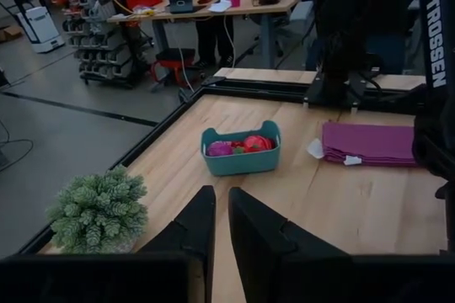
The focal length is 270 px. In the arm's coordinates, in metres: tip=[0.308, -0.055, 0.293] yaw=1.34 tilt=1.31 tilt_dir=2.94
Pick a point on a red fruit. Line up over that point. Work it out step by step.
Red fruit: at (256, 144)
Spot straight below the gripper: below the picture
Gap right in the picture ≈ 0.079 m
Gap up in the picture ≈ 0.366 m
Picture right, in the arm's axes = (cos(yaw), sin(yaw)) = (cos(1.34), sin(1.34)) = (0.229, 0.973)
Picture up, in the arm's axes = (-sin(yaw), cos(yaw)) = (-0.973, 0.229)
Move = gap right × picture right + gap up × picture up = 0.079 × (0.229, 0.973) + 0.366 × (-0.973, 0.229) = (-0.338, 0.161) m
Goal = tip + move = (0.308, -0.055) + (-0.338, 0.161) = (-0.030, 0.106) m
Length of the move = √((-0.338)² + 0.161²) = 0.374 m
Lined up before the move (within 0.02 m)? 0.374 ≥ 0.02, so no
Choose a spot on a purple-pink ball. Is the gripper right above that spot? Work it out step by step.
Purple-pink ball: at (218, 149)
Spot straight below the gripper: below the picture
Gap right in the picture ≈ 0.005 m
Gap up in the picture ≈ 0.372 m
Picture right, in the arm's axes = (cos(yaw), sin(yaw)) = (cos(1.34), sin(1.34)) = (0.229, 0.973)
Picture up, in the arm's axes = (-sin(yaw), cos(yaw)) = (-0.973, 0.229)
Move = gap right × picture right + gap up × picture up = 0.005 × (0.229, 0.973) + 0.372 × (-0.973, 0.229) = (-0.361, 0.090) m
Goal = tip + move = (0.308, -0.055) + (-0.361, 0.090) = (-0.053, 0.035) m
Length of the move = √((-0.361)² + 0.090²) = 0.372 m
Lined up (within 0.02 m)? 0.372 ≥ 0.02, so no
